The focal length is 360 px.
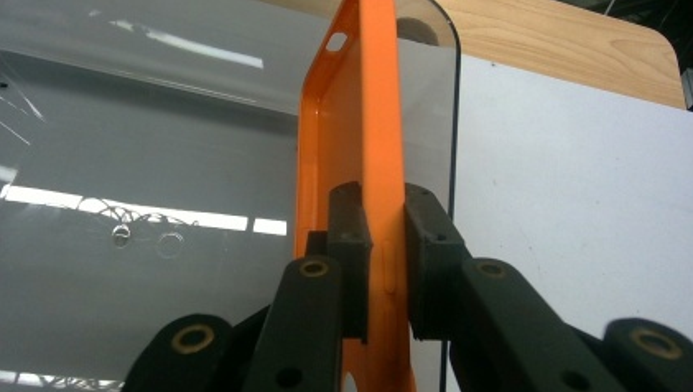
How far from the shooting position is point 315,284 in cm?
6.5

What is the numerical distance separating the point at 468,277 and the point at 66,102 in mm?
206

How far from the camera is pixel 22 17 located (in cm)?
18.4

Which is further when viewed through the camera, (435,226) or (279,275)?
(279,275)

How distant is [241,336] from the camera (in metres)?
0.06

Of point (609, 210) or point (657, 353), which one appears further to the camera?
point (609, 210)

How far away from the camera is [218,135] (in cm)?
18.9

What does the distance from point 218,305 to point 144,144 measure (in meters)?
0.09

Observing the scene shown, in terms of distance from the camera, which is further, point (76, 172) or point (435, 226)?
point (76, 172)

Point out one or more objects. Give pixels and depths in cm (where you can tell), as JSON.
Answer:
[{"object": "white table cover", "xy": [573, 203], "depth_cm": 22.8}, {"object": "orange phone case", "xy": [359, 139]}, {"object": "translucent grey plastic box", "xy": [145, 163], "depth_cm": 17.8}]

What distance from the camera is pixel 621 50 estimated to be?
31.1 cm

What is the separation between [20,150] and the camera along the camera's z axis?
16.7cm

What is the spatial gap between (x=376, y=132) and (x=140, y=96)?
0.509 ft

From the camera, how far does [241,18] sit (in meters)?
0.21

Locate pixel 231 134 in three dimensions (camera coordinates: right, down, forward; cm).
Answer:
(-6.2, -3.3, 19.1)

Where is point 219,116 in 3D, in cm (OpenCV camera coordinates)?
(-6.8, -4.3, 19.3)

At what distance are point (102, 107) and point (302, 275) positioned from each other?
17.3cm

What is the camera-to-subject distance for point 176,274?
0.549ft
